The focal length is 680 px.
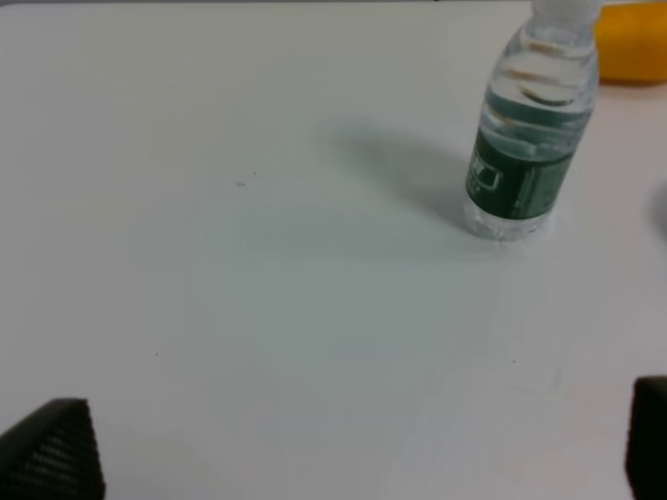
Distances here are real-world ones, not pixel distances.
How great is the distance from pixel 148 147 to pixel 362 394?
9.68 inches

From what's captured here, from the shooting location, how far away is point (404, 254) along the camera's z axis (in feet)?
1.411

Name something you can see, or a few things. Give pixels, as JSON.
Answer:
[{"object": "water bottle", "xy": [533, 121]}]

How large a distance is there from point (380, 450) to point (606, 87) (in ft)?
1.167

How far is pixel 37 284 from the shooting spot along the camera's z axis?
41.1cm

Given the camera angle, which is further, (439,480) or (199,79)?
(199,79)

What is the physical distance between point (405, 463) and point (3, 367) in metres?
0.221

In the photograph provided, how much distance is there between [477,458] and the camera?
344 millimetres

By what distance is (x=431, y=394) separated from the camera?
1.205 feet

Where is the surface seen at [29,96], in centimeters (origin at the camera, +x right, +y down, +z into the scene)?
(-23.2, -11.7, 52.8)

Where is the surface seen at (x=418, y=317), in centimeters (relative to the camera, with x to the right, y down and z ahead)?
(4.9, 3.9, 39.9)

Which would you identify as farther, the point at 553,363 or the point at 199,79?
the point at 199,79

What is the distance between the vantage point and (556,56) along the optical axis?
0.338 metres

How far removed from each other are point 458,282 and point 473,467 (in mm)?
115

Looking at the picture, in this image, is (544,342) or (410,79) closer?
(544,342)

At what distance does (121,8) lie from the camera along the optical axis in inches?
24.03

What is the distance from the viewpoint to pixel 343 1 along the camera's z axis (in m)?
0.629

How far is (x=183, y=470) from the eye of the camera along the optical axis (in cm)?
33.9
